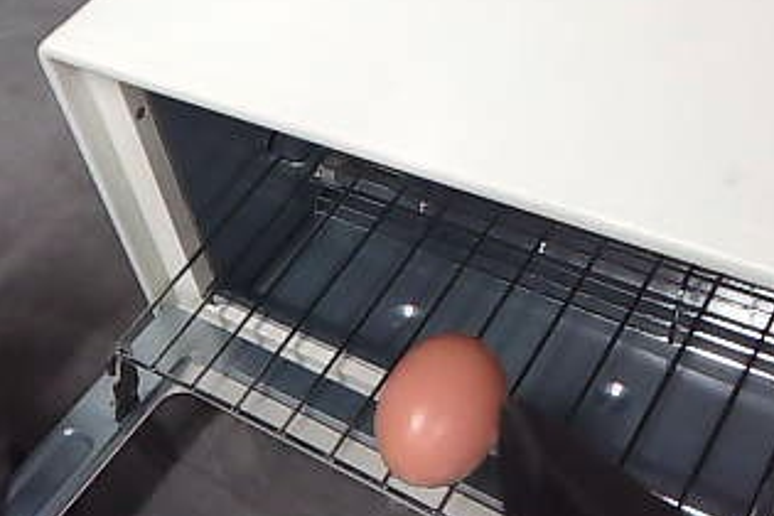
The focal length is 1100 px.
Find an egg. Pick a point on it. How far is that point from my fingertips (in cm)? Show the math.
Where the fingertips would meet: pixel (259, 441), depth ≈ 12.3 cm
Egg: pixel (436, 423), depth ≈ 37.1 cm
Ahead = object depth - fingertip depth = 37.1 - 12.3 = 24.8 cm
Right of the fingertips ≈ 6.1 cm
Down from the fingertips ≈ 5.4 cm
Total distance = √(ahead² + right² + down²) = √(24.8² + 6.1² + 5.4²) = 26.1 cm
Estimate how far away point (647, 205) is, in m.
0.309
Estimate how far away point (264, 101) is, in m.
0.381
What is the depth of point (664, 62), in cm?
35.1
